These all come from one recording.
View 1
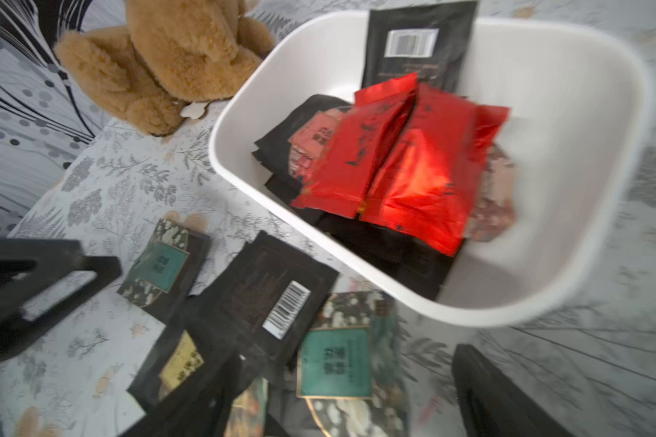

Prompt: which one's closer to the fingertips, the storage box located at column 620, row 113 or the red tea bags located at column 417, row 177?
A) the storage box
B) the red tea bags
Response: B

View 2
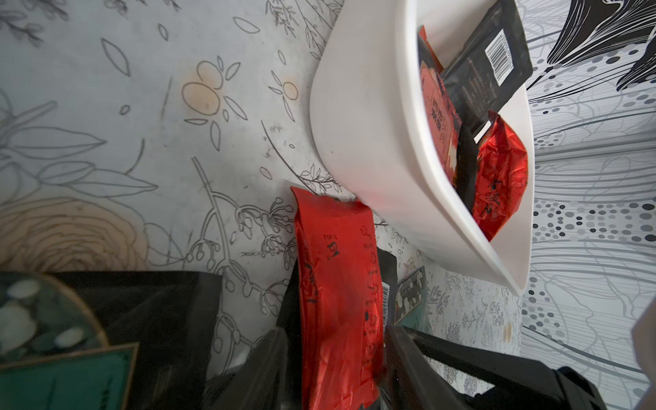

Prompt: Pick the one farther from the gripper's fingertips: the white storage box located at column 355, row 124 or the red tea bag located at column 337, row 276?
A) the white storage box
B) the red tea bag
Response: A

